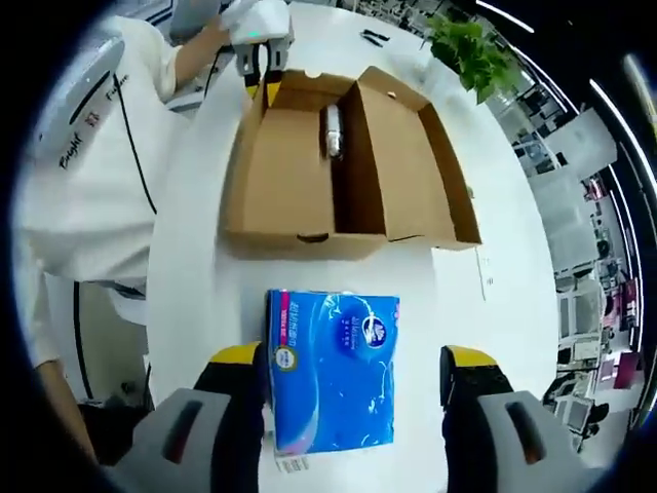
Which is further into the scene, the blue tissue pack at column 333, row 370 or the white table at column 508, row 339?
white table
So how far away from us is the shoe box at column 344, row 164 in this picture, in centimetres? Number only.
32.1
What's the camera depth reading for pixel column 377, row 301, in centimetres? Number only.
15.8
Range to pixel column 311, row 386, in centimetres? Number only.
12.4
